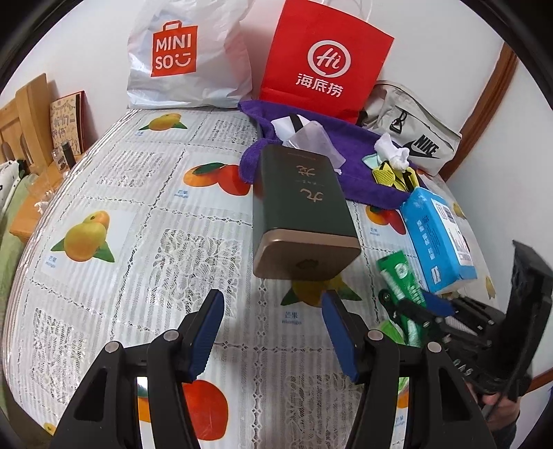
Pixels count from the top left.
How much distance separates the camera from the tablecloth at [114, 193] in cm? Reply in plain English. In camera coordinates, the tablecloth at [114, 193] has a depth of 19.4 centimetres.
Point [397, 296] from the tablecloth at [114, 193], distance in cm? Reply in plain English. The straight-line distance between point [397, 296] and the tablecloth at [114, 193] is 34.0 centimetres.
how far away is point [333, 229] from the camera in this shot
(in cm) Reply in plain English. Looking through the camera, point [333, 229] is about 15.8 centimetres away.
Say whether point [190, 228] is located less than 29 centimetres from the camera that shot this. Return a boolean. True
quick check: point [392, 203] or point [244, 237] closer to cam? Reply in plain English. Of point [392, 203] and point [244, 237], the one in front from the camera's view is point [244, 237].
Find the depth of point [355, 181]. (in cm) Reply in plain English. Point [355, 181] has a depth from the camera of 25.5 centimetres.
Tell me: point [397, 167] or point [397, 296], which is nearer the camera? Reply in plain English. Point [397, 167] and point [397, 296] differ in depth, and the closer of them is point [397, 296].
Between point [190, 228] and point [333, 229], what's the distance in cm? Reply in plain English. From point [190, 228] to point [333, 229] it is 13.4 centimetres.
